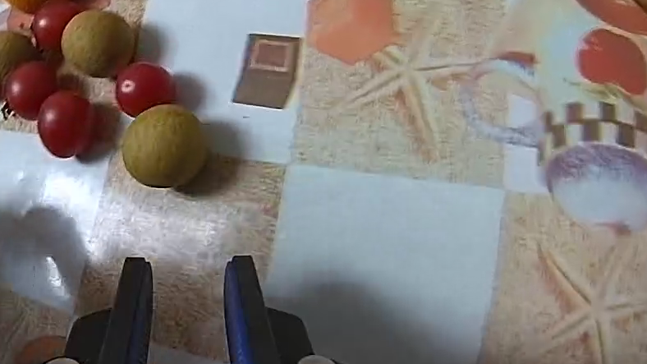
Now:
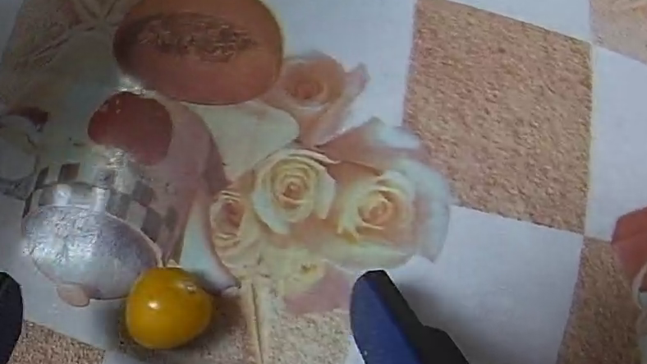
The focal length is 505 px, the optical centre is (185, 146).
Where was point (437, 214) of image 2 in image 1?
out of view
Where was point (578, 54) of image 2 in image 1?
out of view
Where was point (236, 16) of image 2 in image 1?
out of view
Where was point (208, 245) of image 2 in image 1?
out of view
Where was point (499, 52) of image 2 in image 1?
out of view
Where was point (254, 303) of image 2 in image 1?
out of view
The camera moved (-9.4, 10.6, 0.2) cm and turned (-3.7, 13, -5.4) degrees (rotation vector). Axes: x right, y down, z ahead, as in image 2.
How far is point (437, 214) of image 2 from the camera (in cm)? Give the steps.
In image 1: out of view, so can't triangulate
Estimated depth ~ 12.7 cm
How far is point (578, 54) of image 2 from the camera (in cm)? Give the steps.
In image 1: out of view, so can't triangulate
Estimated depth ~ 12.6 cm
